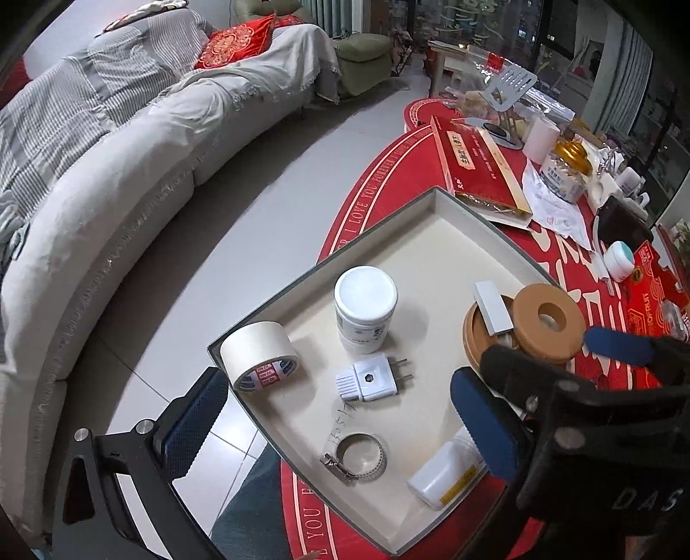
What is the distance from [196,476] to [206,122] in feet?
3.261

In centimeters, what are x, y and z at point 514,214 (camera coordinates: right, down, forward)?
(22.8, -10.4, 27.9)

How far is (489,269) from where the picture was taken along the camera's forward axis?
0.252 m

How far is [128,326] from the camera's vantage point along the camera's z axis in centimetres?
65.7

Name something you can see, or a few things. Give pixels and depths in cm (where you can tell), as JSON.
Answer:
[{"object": "white bottle", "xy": [443, 474], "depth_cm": 13.3}, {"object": "gold-lidded jar", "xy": [564, 172]}, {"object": "white block", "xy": [491, 308], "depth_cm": 19.7}, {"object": "grey sofa", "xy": [129, 172], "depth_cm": 45.5}, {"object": "white plug", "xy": [370, 381], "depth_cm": 18.2}, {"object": "white jar", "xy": [365, 315], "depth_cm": 15.0}]

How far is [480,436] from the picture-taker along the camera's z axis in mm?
73

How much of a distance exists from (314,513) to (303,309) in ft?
0.561

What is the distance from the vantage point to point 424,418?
0.181 metres

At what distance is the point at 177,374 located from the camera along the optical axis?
1.982 ft

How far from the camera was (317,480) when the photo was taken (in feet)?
0.499

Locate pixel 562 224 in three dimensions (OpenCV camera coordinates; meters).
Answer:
(0.353, -0.111, 0.298)

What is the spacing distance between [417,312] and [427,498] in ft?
0.501

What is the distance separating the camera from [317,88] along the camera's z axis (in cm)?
109.4

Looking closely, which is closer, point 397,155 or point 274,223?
point 397,155

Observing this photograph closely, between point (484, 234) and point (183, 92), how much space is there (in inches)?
37.83

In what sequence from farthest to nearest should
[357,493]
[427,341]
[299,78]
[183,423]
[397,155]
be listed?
[299,78], [397,155], [427,341], [357,493], [183,423]

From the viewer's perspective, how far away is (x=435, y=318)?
22.3 cm

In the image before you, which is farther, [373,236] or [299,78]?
[299,78]
